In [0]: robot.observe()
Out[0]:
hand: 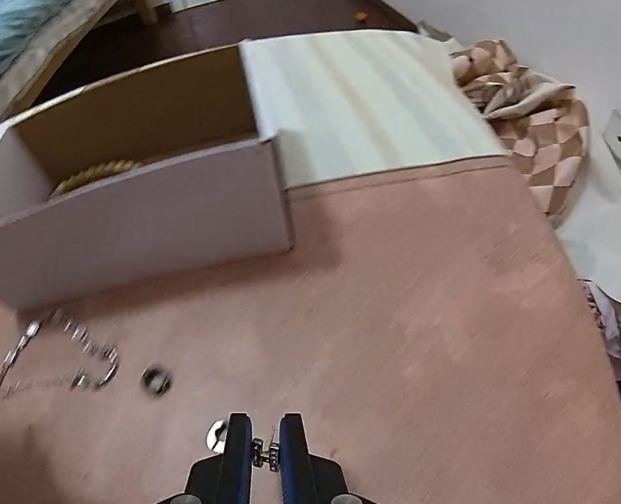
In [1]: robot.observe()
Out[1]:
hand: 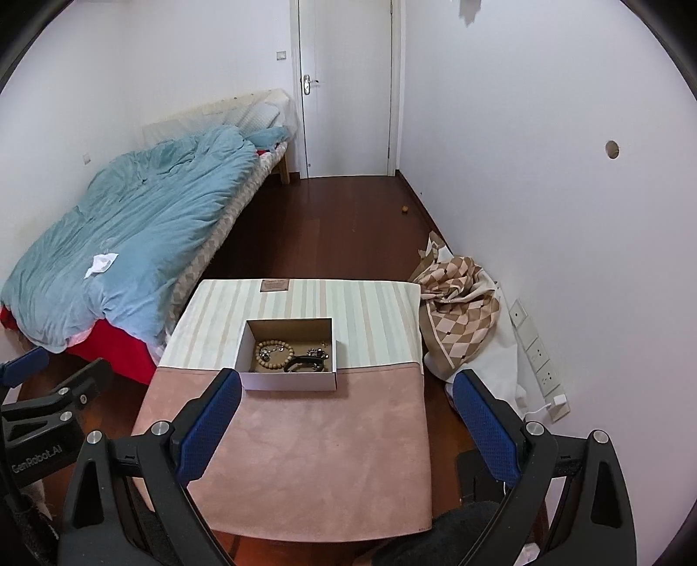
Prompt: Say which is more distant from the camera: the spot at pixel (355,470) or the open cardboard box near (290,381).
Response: The open cardboard box near (290,381).

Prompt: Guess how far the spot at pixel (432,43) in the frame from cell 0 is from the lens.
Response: 408 mm.

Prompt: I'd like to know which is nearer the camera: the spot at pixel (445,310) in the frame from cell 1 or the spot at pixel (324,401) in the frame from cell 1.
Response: The spot at pixel (324,401) in the frame from cell 1.

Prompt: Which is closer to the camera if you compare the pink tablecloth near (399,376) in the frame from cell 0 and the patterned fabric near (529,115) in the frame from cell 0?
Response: The pink tablecloth.

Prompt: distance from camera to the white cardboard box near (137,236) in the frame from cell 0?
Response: 178 mm.

